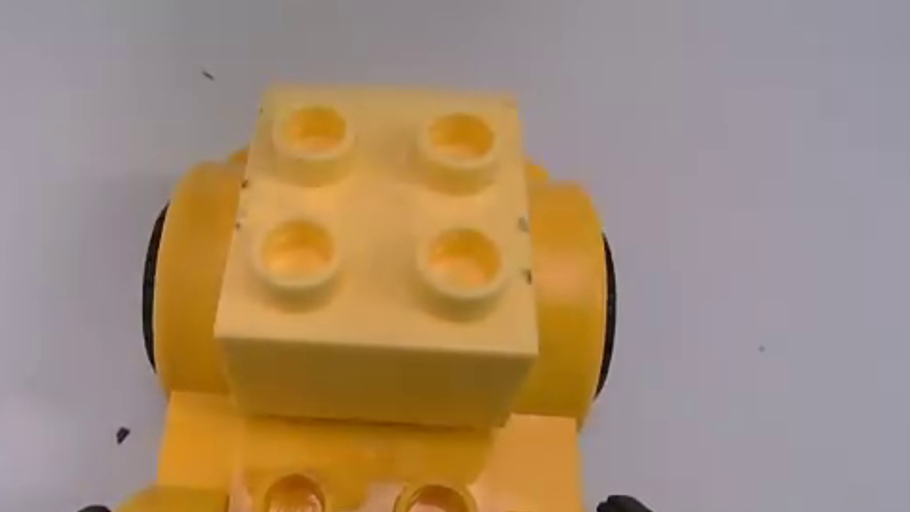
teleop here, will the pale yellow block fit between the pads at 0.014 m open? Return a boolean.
false
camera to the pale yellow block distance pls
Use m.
0.077 m
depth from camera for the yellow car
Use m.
0.089 m
